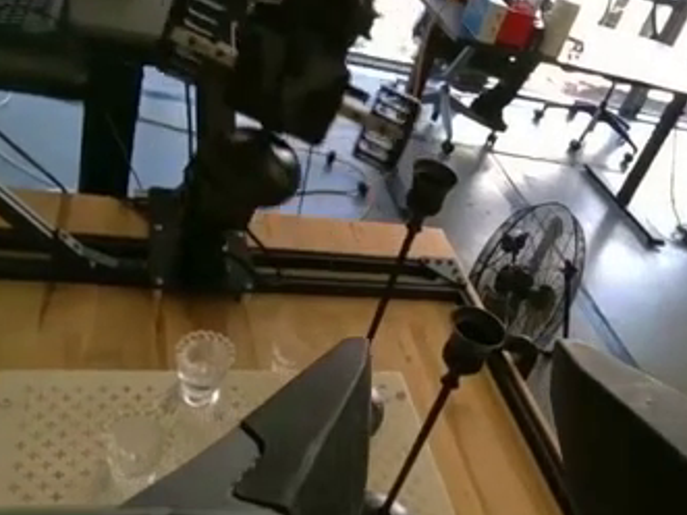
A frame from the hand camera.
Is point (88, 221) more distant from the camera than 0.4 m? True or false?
True

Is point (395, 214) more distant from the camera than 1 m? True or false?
True

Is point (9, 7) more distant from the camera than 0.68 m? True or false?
True

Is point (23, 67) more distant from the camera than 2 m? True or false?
False

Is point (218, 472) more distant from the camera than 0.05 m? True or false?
True

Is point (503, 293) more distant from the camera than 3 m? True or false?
False

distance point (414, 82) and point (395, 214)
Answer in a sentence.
Point (395, 214) lies at a distance from point (414, 82) of about 0.611 m.

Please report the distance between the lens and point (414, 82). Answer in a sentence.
Looking through the camera, point (414, 82) is about 2.967 m away.

